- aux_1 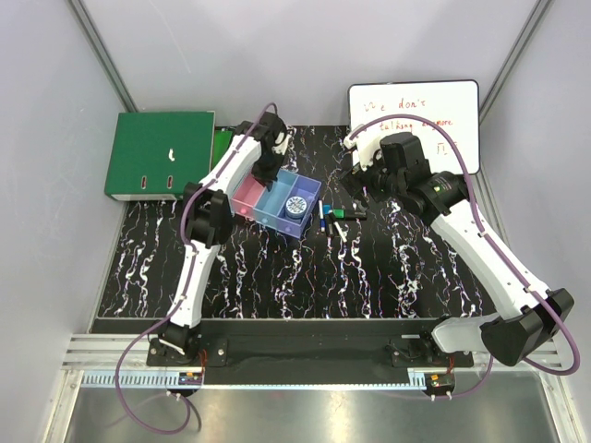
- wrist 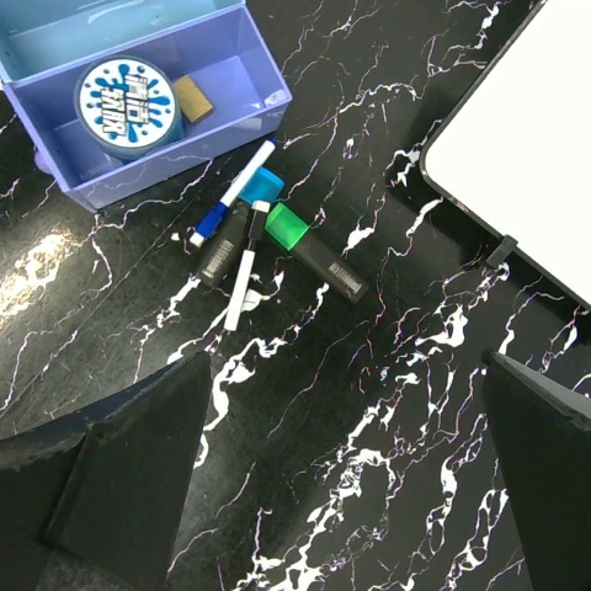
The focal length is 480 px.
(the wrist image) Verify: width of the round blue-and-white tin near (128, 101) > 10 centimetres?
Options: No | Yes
No
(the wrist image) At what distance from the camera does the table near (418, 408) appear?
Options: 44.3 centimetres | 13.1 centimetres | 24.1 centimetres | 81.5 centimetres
44.3 centimetres
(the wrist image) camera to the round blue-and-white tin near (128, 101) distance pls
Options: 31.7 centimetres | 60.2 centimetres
31.7 centimetres
